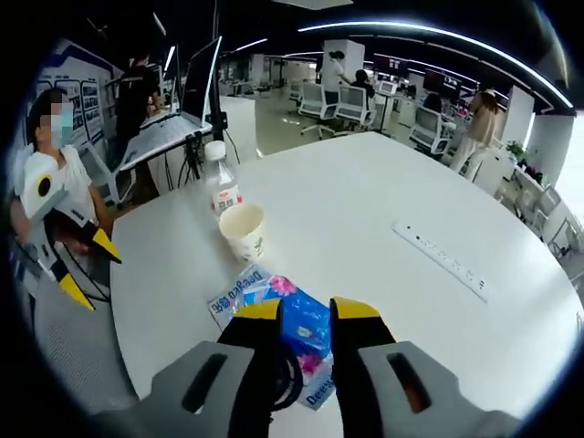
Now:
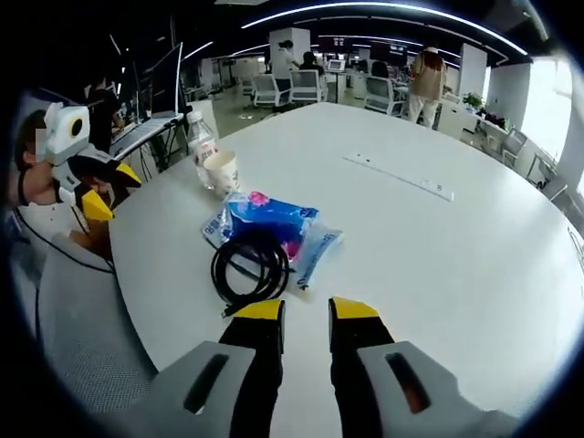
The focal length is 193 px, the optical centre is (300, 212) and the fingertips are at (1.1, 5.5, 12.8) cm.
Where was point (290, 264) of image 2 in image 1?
[304, 378]
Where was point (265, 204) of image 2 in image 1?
[289, 295]
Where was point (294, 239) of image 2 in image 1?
[314, 354]
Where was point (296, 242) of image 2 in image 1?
[316, 357]
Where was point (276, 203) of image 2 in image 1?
[303, 298]
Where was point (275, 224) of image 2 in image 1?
[296, 341]
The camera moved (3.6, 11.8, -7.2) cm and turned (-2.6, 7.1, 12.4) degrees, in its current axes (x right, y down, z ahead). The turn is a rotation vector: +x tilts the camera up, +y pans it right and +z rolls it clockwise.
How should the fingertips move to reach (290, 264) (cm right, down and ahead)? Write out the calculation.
In image 1: (304, 378)
Lens distortion: too large to triangulate
Depth: about 24.4 cm
Right of the camera: about -1.3 cm
Down from the camera: about 6.8 cm
Offset = (right, down, depth) - fingertips = (-1.3, 6.8, 24.4) - (1.1, 5.5, 12.8) = (-2.4, 1.3, 11.6) cm
Between the fingers? no
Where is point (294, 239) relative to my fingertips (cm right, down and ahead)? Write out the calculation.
In image 1: (314, 354)
Lens distortion: too large to triangulate
Depth: about 25.3 cm
Right of the camera = (x - centre x) * depth / focal length = (294 - 300) * 25.3 / 193 = -0.8 cm
Down from the camera = (y - centre y) * depth / focal length = (239 - 212) * 25.3 / 193 = 3.5 cm
Offset = (right, down, depth) - fingertips = (-0.8, 3.5, 25.3) - (1.1, 5.5, 12.8) = (-1.9, -2.0, 12.5) cm
Between the fingers? no
